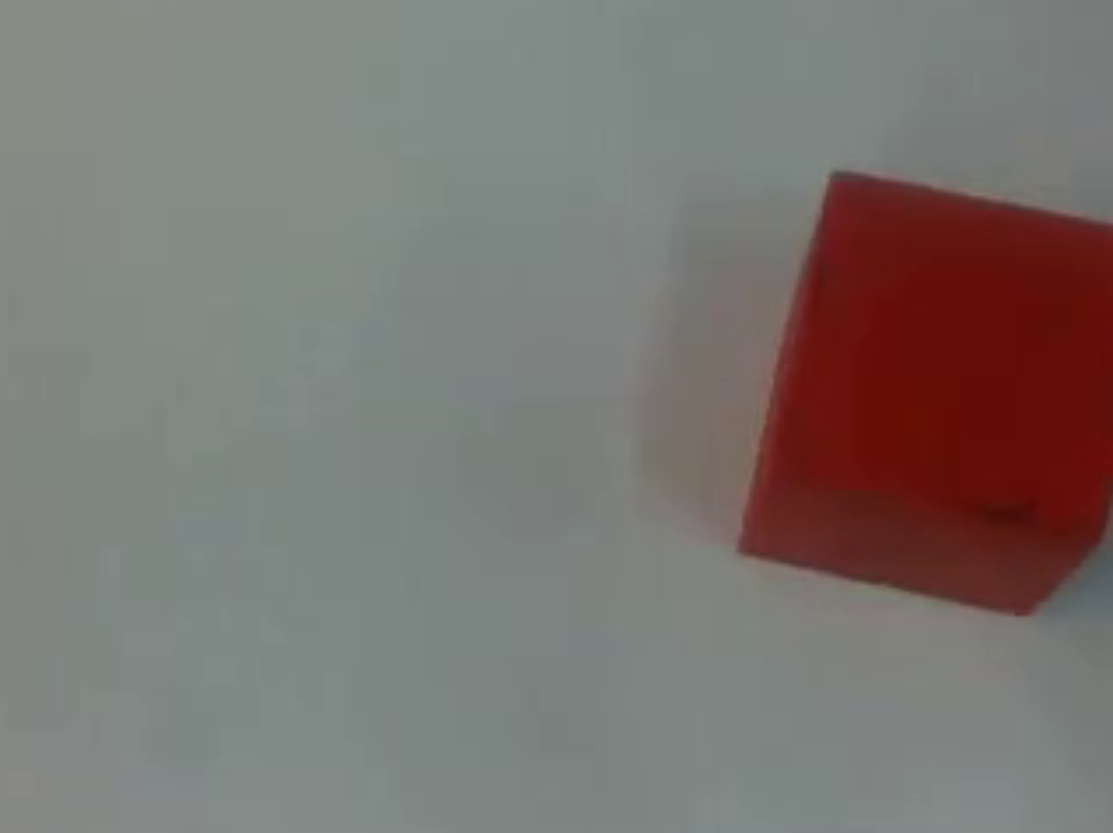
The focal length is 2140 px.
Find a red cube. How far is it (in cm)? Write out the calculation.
Position in the image: (953, 390)
Opposite edges: (909, 589), (996, 199)
Span in the image = sqrt((996 - 909)^2 + (589 - 199)^2) = 400 px
True span ≈ 6.4 cm
Distance = focal length * true span / span in the image = 2140 * 6.4 / 400 = 34.2 cm
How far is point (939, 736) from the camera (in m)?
0.350
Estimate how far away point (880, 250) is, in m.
0.318
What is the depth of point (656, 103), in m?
0.376
